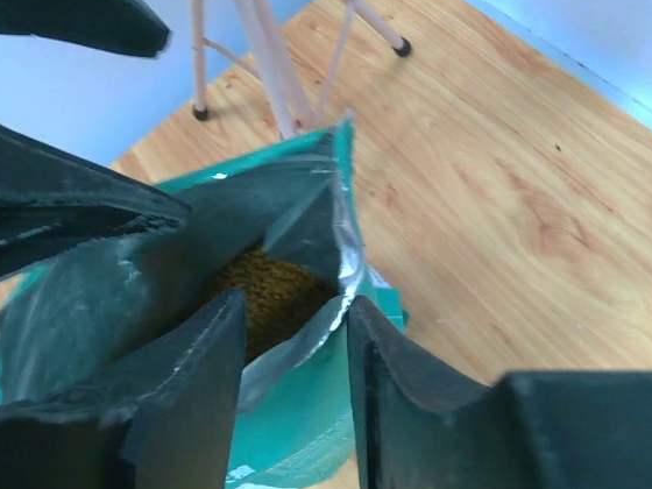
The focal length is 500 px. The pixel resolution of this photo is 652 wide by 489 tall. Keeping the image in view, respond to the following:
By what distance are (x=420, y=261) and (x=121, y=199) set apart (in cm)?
41.8

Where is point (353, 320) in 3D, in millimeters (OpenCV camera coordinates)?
(7, 19, 128)

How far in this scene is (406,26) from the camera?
623 mm

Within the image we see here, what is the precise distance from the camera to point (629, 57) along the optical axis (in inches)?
20.17

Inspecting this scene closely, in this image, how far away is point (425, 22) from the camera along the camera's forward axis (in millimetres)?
619

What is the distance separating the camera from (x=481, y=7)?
0.61m

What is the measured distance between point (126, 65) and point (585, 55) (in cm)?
52.9

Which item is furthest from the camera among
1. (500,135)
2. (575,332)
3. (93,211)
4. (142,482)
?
(500,135)

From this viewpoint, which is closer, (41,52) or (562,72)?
(41,52)

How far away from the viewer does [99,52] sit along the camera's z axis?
0.56 metres

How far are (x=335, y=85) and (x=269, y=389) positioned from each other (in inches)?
20.48

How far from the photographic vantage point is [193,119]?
0.64 meters

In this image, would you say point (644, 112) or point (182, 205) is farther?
point (644, 112)

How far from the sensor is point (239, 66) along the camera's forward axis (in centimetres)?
65.3

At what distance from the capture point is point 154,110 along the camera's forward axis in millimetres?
663

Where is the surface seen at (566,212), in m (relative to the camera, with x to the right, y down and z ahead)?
(0.242, -0.032, 0.506)

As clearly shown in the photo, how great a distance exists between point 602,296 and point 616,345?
4.6cm

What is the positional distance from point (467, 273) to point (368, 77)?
0.884ft

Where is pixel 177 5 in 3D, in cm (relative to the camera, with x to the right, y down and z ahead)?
(-17.5, -28.3, 58.1)

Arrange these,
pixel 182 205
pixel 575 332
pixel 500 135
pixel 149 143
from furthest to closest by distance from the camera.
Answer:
pixel 149 143, pixel 500 135, pixel 575 332, pixel 182 205

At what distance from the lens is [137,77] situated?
0.61m

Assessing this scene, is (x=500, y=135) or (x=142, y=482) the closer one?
(x=142, y=482)

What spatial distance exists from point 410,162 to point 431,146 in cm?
3.0
